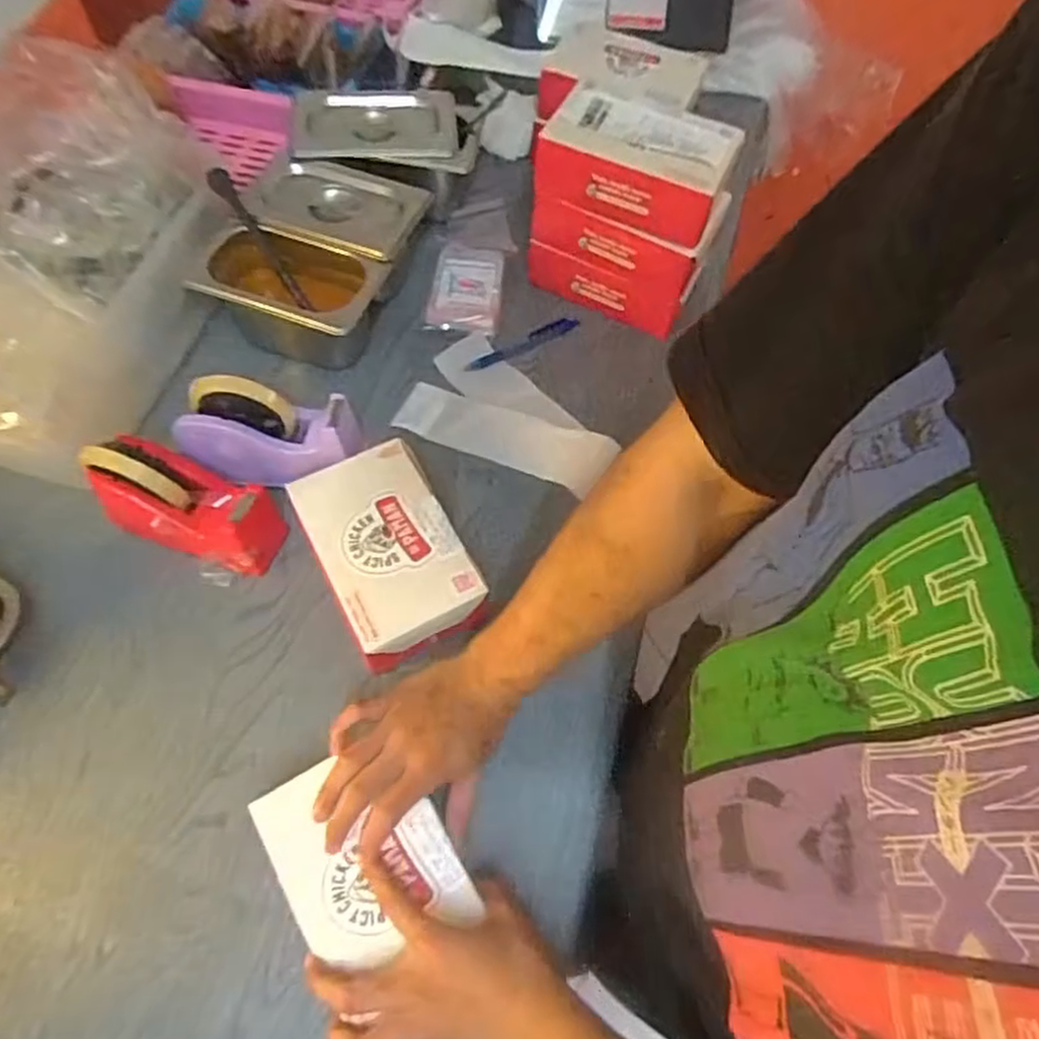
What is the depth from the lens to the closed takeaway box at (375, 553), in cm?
64.5
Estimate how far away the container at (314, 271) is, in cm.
75.9
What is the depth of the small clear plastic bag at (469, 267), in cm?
84.8
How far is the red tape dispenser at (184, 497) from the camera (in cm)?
63.8
